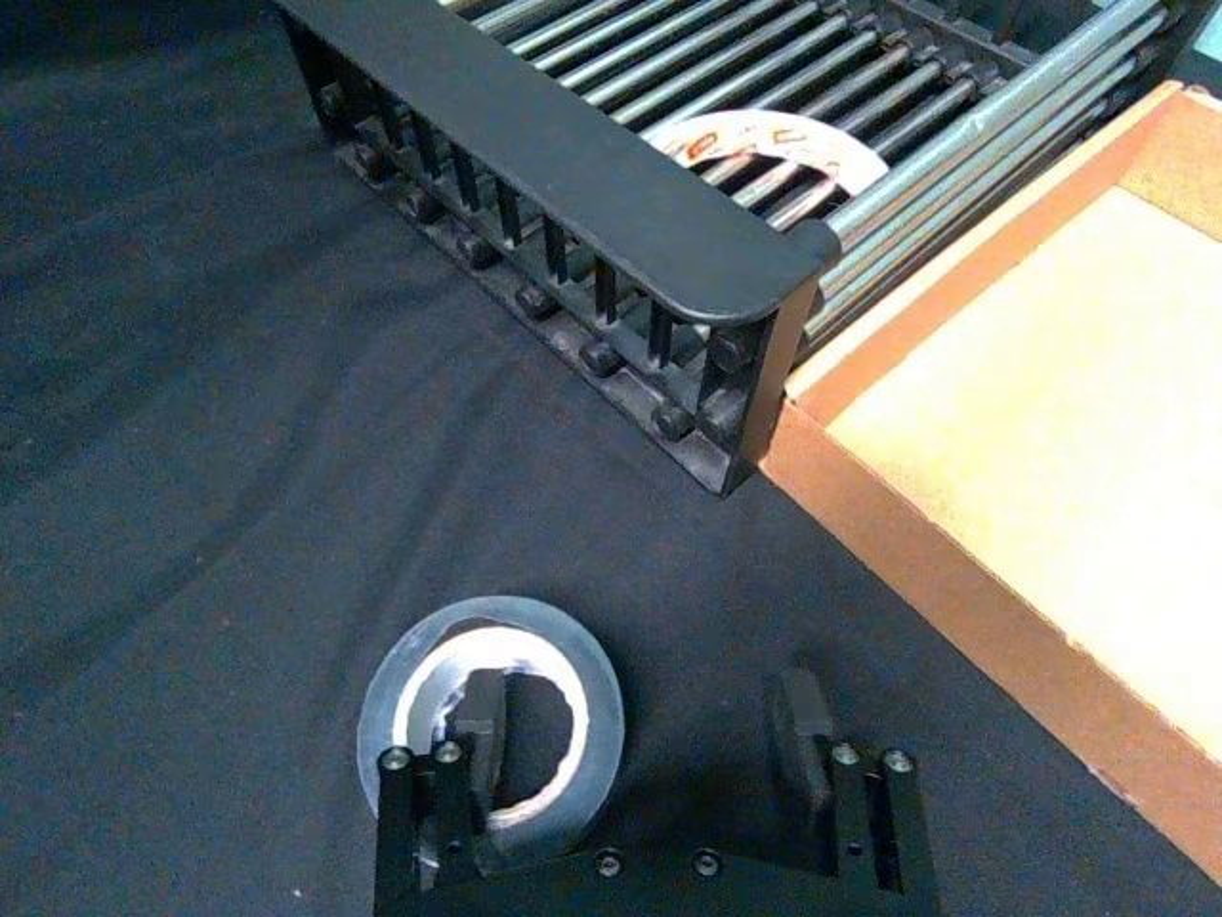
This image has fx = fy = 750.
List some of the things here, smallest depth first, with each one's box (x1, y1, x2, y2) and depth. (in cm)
- black metal rack: [277, 0, 1037, 493], 14.3 cm
- gray tape roll: [357, 596, 624, 867], 16.9 cm
- wooden box: [764, 84, 1222, 881], 22.8 cm
- white tape roll: [651, 111, 888, 197], 26.7 cm

